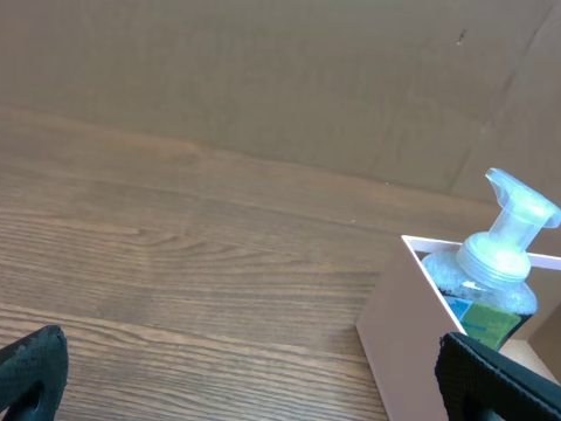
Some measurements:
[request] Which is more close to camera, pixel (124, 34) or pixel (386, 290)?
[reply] pixel (386, 290)
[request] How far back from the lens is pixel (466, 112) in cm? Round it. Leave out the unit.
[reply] 60
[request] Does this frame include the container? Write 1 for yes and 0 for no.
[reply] 1
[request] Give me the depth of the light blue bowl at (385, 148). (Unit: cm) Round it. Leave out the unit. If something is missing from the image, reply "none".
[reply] none
